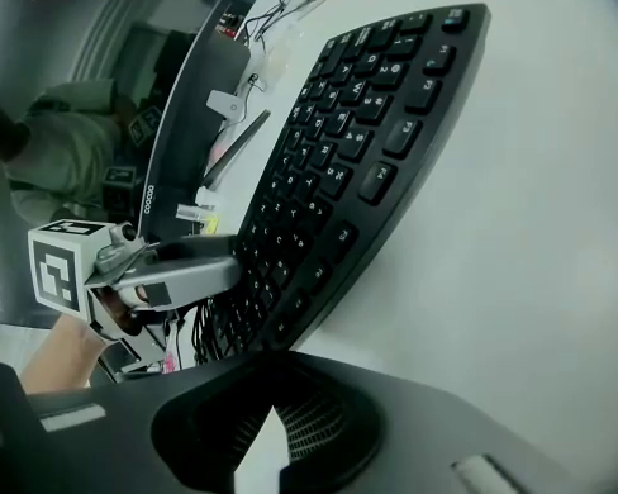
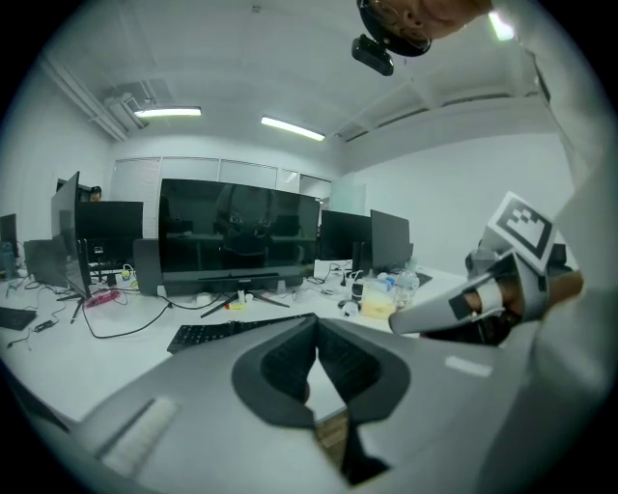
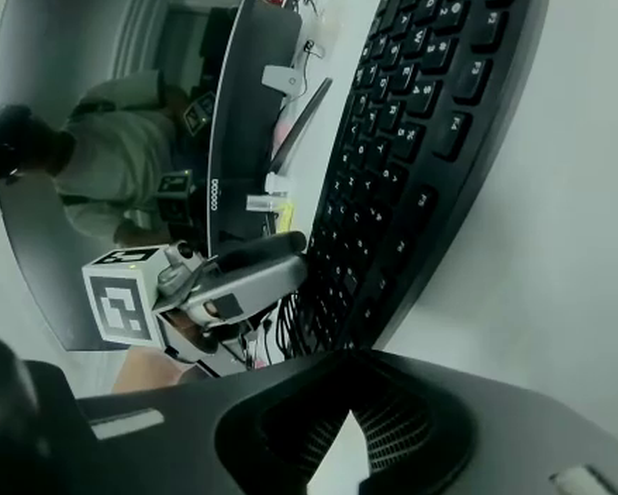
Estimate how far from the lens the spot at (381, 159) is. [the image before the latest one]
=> 2619 millimeters
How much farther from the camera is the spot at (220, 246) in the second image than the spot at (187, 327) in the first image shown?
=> 105 millimeters
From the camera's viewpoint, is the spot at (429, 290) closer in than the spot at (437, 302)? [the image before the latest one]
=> no
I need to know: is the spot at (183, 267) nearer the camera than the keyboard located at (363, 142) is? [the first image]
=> no
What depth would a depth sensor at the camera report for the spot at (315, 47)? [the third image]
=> 236 millimeters
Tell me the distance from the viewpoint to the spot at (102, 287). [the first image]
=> 97 millimeters
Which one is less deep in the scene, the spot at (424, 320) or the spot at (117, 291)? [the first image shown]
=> the spot at (424, 320)
